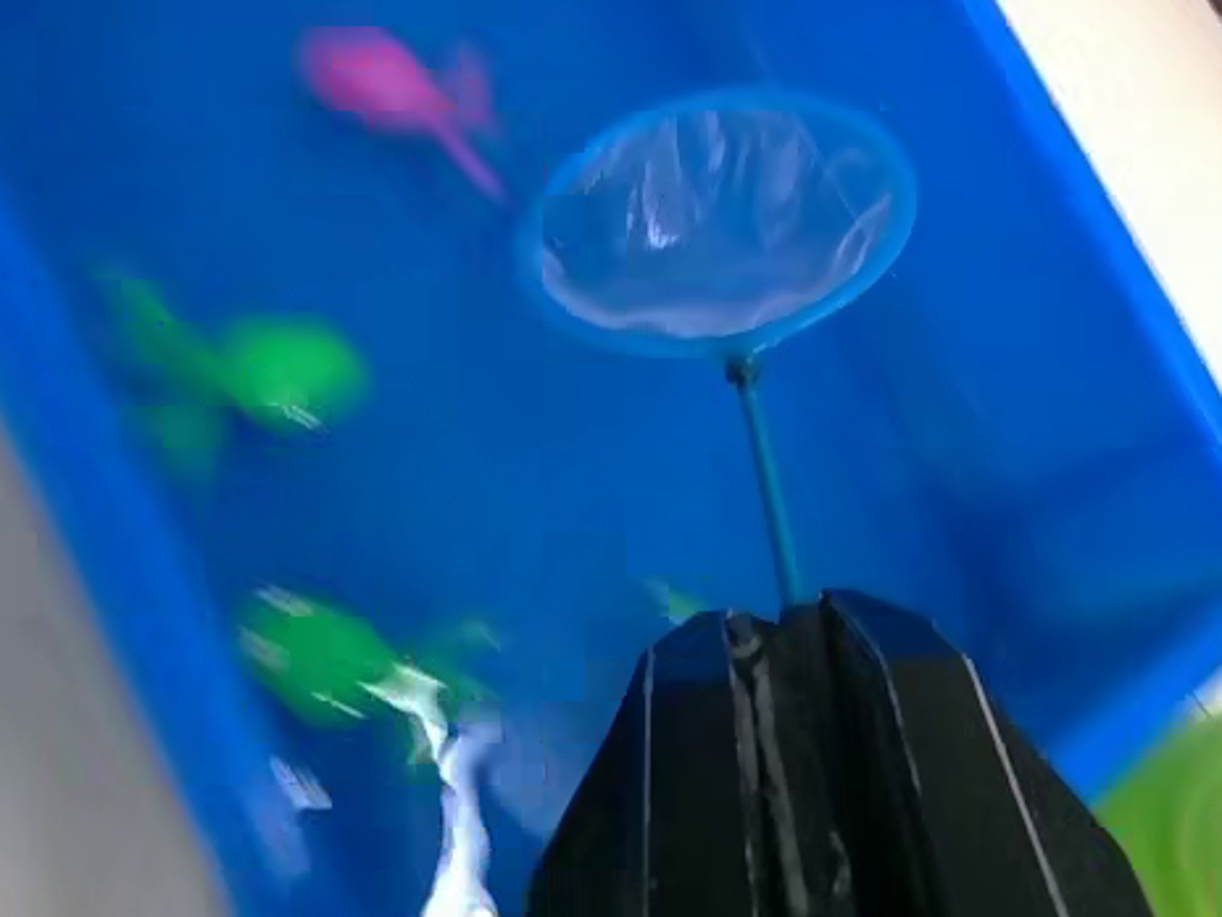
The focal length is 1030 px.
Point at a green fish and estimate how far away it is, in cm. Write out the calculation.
Pixel: (285, 375)
Endpoints: (157, 375), (334, 332)
Size in the image = sqrt((334 - 157)^2 + (375 - 332)^2) = 182 px
Physical size: about 3.0 cm
Depth = focal length * physical size / size in the image = 1030 * 3.0 / 182 = 17.0 cm
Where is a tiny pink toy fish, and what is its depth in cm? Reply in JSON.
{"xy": [362, 72], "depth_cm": 20.7}
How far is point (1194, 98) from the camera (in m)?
0.416
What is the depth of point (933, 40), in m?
0.226
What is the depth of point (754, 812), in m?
0.065
